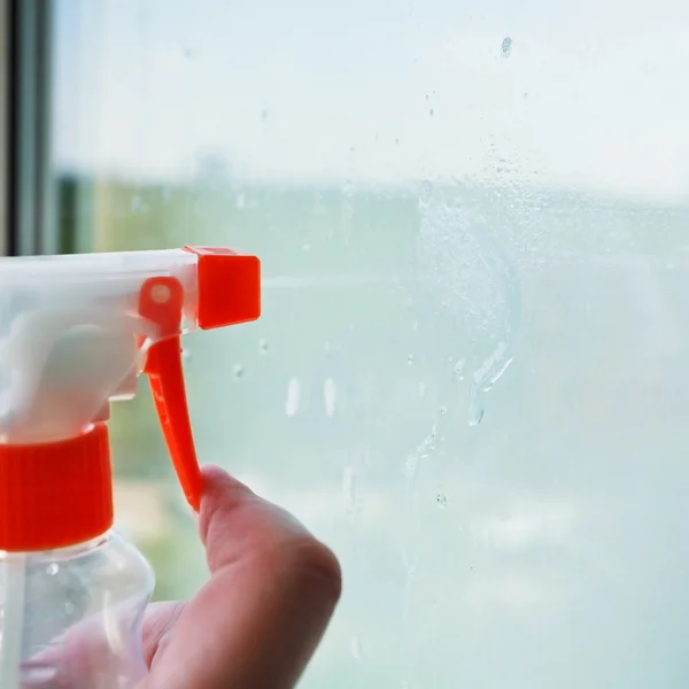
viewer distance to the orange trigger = 298mm.
